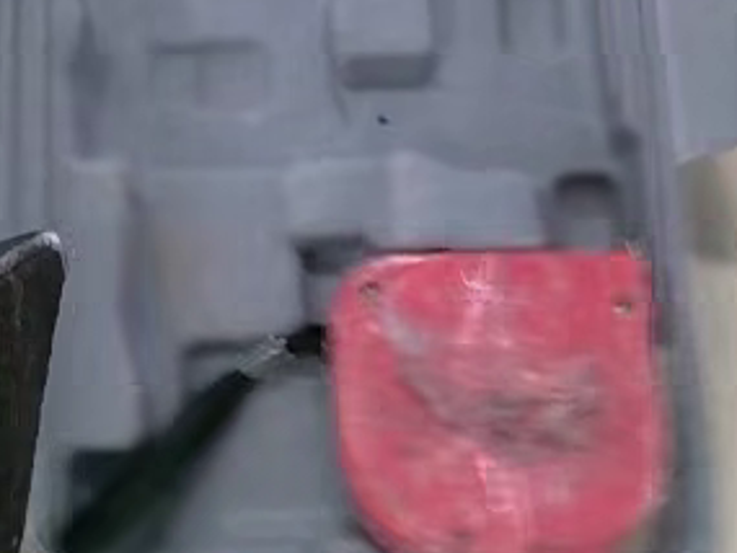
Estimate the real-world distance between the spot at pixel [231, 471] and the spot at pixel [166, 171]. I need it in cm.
Approximately 6.1 centimeters.
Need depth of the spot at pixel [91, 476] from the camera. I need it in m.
Approximately 0.186 meters.
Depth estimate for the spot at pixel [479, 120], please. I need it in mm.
Approximately 209 millimeters.
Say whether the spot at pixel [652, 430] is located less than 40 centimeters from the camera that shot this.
Yes.
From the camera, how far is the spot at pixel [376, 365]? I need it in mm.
Approximately 181 millimeters.
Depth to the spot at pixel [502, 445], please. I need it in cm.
Approximately 17.9 centimeters.
